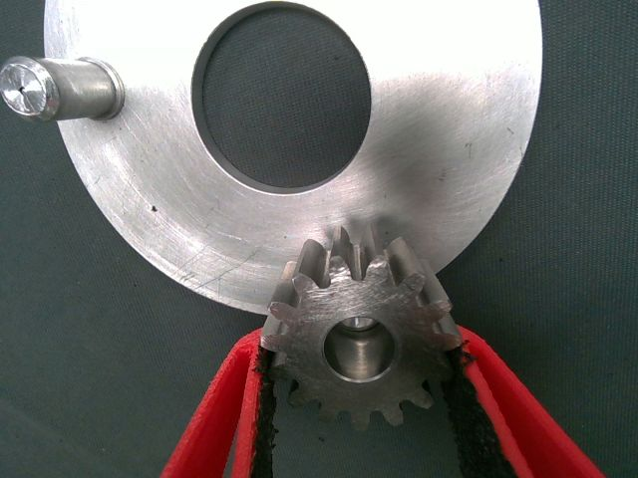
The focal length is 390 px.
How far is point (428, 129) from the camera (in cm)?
10.5
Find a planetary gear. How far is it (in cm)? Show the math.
Location: (359, 334)
Endpoints: (331, 419), (395, 239)
Span in the image = sqrt((395 - 331)**2 + (419 - 239)**2) = 191 px
True span ~ 4.4 cm
Distance = focal length * true span / span in the image = 390 * 4.4 / 191 = 9.0 cm
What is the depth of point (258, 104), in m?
0.112
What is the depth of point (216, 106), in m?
0.113
